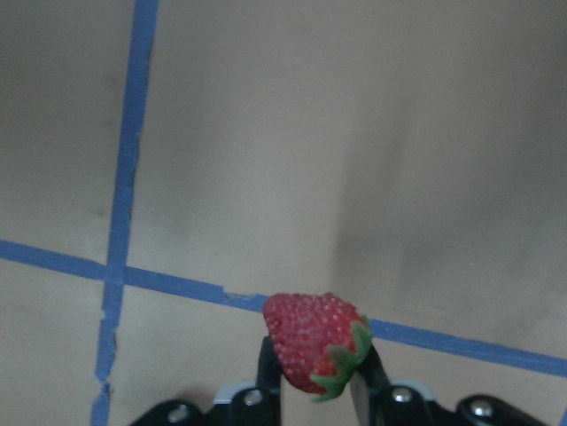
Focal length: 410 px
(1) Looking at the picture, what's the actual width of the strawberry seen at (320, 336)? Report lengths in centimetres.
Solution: I'd estimate 2.9 centimetres.
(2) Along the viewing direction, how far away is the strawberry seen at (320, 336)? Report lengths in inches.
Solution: Depth: 4.7 inches.
